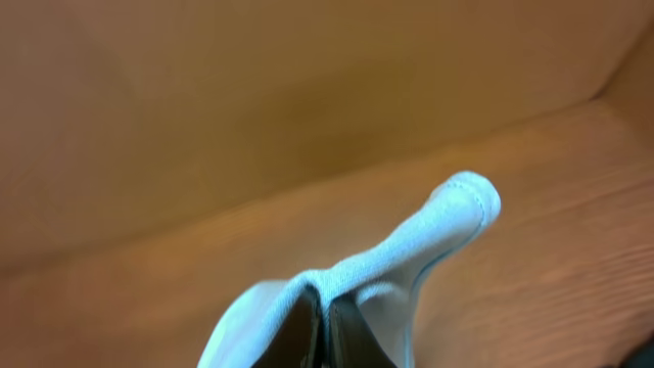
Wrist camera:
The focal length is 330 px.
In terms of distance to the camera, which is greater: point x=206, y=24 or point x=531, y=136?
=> point x=531, y=136
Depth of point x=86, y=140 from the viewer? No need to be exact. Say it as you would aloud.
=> thirty-nine centimetres
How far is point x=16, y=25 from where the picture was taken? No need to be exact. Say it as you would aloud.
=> twenty-eight centimetres
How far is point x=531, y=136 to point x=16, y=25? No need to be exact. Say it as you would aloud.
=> sixty-seven centimetres
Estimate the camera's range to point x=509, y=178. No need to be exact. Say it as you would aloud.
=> fifty-two centimetres
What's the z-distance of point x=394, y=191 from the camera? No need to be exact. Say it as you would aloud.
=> fifty-five centimetres
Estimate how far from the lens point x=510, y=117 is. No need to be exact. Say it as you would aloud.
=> fifty-six centimetres
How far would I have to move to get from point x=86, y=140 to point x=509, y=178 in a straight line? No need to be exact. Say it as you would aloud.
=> fifty-nine centimetres
